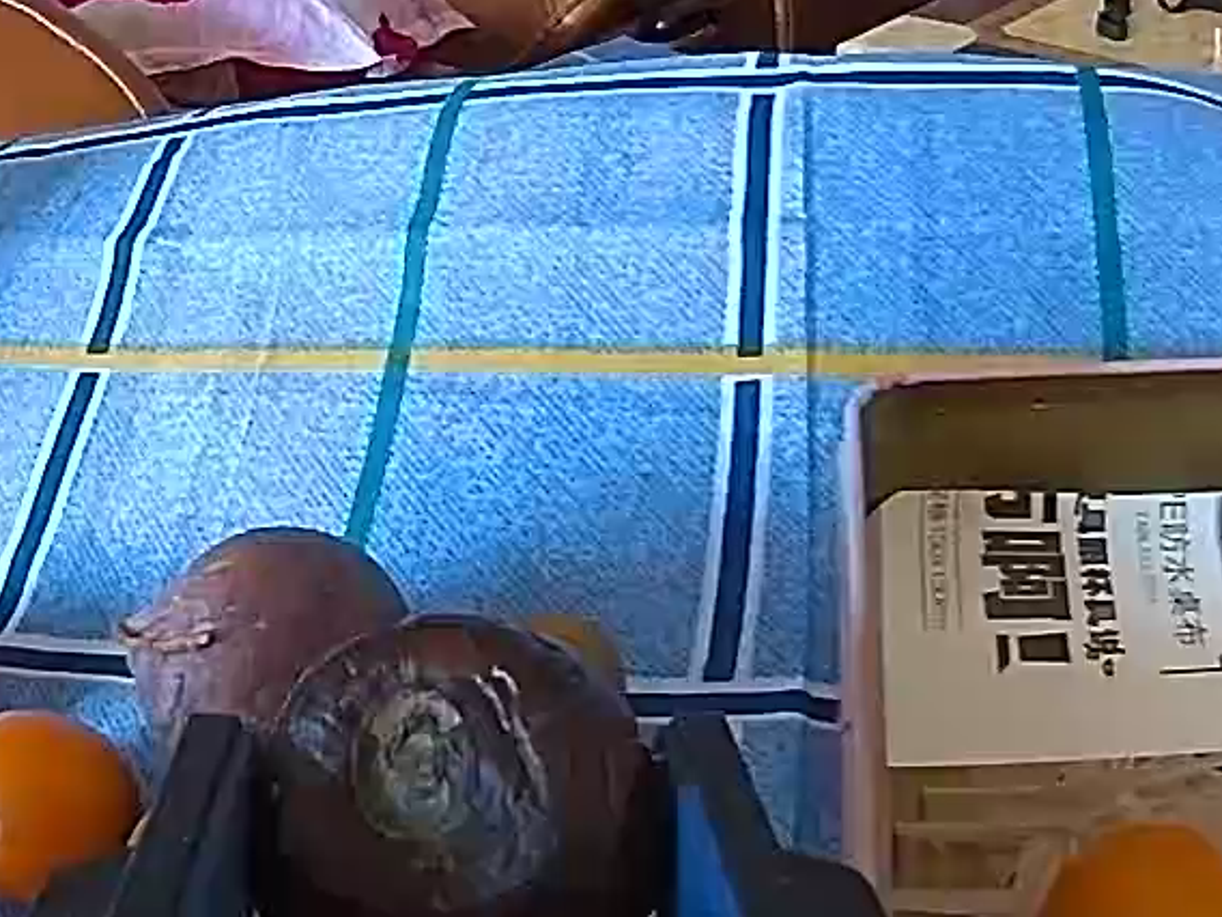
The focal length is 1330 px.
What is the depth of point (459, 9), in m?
1.685
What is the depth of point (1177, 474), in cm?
21.9
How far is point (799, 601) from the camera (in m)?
0.243
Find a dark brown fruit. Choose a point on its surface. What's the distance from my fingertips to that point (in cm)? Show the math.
Where the fingertips would meet: at (454, 773), depth ≈ 12.9 cm
Dark brown fruit: at (457, 855), depth ≈ 10.5 cm
Forward = object depth - fingertip depth = 10.5 - 12.9 = -2.4 cm
Right of the fingertips ≈ 0.0 cm
Down from the fingertips ≈ 0.0 cm
Total distance = sqrt(forward^2 + right^2 + down^2) = sqrt((-2.4)^2 + 0.0^2 + 0.0^2) = 2.4 cm
